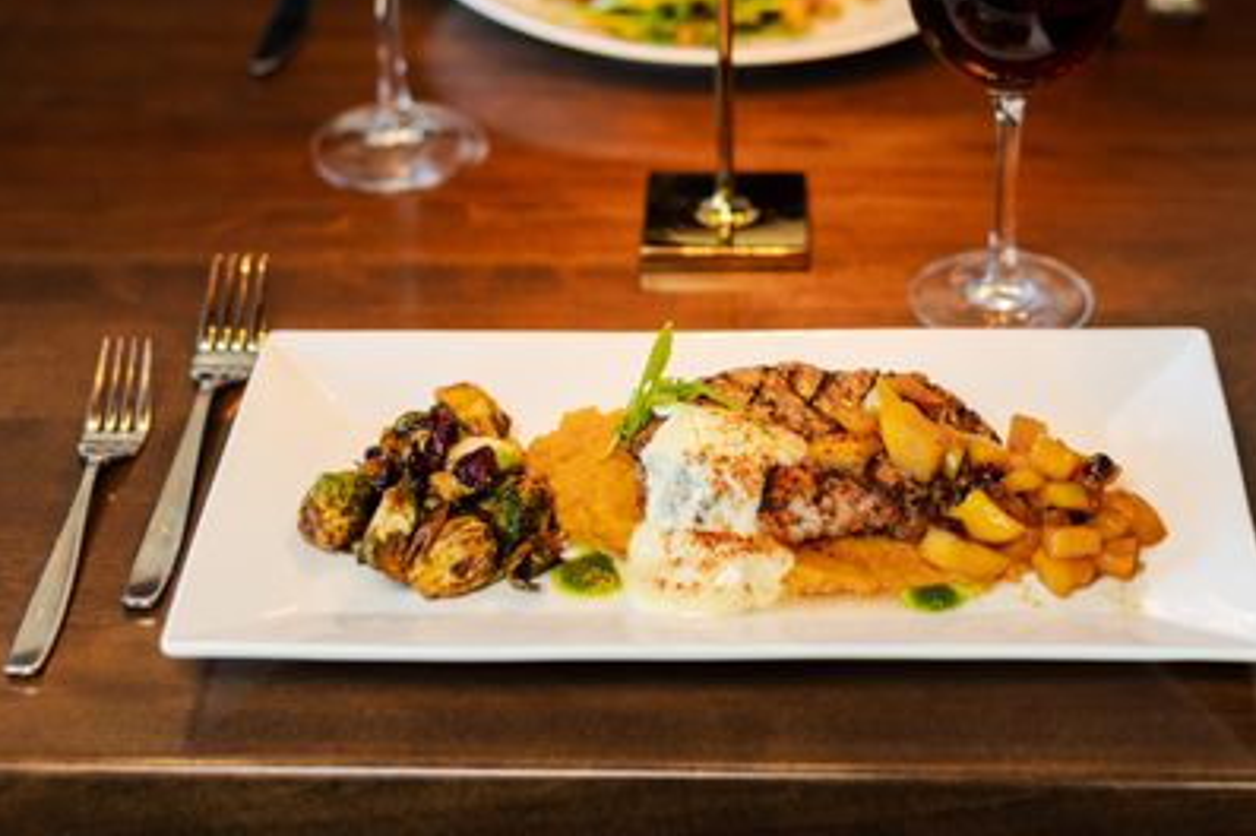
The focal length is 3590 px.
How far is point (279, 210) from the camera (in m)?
1.500
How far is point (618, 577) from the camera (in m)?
1.234
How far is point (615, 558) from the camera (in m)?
1.241
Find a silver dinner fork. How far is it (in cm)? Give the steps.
Location: (207, 375)
Edge pixels: (140, 609), (251, 254)
Apparent span = sqrt((251 - 140)^2 + (609 - 254)^2) = 372 px
Physical span: about 14.4 cm
Depth = focal length * physical span / apparent span = 3590 * 14.4 / 372 = 139.0 cm
